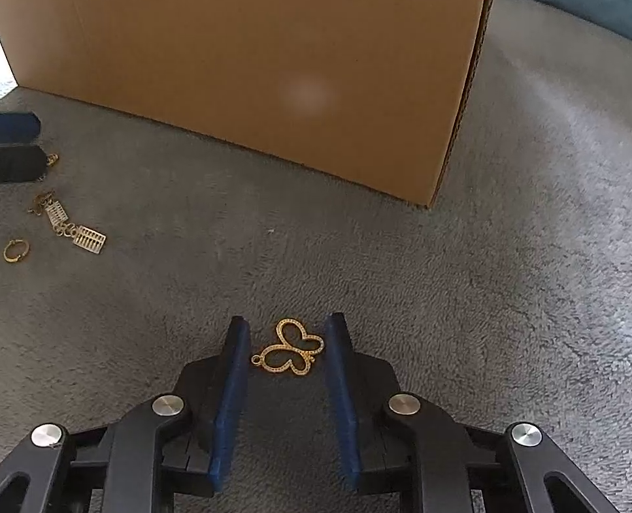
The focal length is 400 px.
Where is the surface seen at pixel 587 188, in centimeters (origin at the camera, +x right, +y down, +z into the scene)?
(12.7, -2.9, 15.4)

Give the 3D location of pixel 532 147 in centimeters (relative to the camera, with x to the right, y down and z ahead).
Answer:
(10.6, -5.1, 16.9)

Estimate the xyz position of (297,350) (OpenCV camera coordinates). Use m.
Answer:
(-0.005, 0.027, 0.114)

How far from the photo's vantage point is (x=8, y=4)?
5.67 inches

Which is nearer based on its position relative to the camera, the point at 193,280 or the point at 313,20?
the point at 313,20

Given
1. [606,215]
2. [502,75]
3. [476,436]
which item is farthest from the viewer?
[502,75]

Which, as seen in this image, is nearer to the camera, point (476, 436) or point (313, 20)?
point (476, 436)

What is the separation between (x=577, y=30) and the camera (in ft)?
0.913

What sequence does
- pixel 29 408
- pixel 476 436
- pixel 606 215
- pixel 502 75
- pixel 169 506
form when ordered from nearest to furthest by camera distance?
pixel 169 506, pixel 476 436, pixel 29 408, pixel 606 215, pixel 502 75

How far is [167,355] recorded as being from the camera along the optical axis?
0.368 feet

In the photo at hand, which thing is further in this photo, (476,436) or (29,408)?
(29,408)

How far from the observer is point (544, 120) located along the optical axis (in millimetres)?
183

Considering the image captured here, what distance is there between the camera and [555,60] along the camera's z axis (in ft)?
0.759

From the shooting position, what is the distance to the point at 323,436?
100 mm

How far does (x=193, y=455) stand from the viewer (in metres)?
0.066

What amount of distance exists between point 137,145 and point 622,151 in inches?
10.10

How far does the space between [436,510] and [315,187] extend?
0.122 m

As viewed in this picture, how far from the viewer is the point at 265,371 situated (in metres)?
0.111

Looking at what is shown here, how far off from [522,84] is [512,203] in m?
0.110

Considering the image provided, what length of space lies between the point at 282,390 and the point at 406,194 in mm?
82

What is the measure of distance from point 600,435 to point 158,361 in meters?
0.138

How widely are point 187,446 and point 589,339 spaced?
0.412ft

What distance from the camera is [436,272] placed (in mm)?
130
